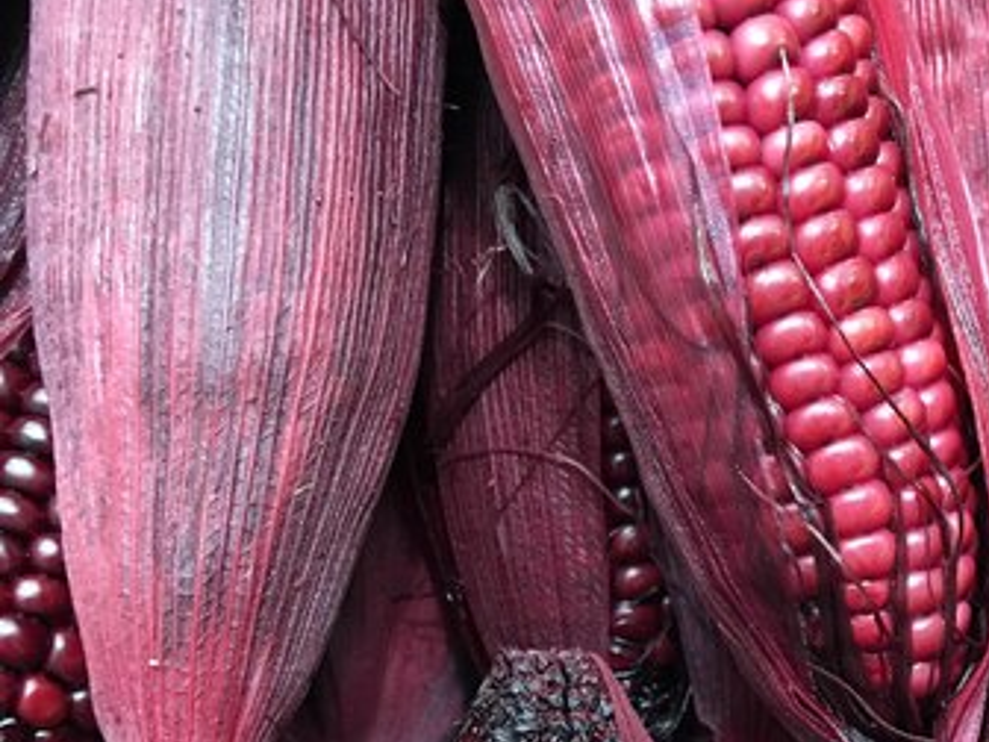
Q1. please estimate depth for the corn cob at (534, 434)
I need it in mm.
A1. 333

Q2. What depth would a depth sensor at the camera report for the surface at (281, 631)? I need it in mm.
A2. 305

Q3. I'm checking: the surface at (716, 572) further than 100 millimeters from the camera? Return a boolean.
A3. True

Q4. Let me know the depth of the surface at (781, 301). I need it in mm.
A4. 285

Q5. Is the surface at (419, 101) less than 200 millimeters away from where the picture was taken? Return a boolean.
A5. False

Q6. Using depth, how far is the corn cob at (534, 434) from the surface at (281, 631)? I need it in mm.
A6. 52

